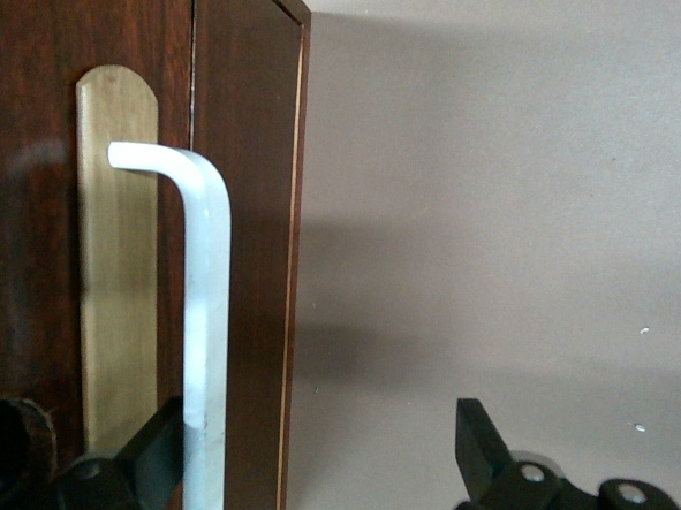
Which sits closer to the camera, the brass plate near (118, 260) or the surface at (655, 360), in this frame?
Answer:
The brass plate near (118, 260).
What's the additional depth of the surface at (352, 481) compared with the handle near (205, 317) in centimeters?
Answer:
Approximately 16.8 centimeters.
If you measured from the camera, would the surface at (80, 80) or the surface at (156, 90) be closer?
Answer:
The surface at (80, 80).
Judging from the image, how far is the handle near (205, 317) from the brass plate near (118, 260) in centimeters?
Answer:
Approximately 3.3 centimeters.
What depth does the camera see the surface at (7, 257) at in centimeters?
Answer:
Approximately 10.4 centimeters.
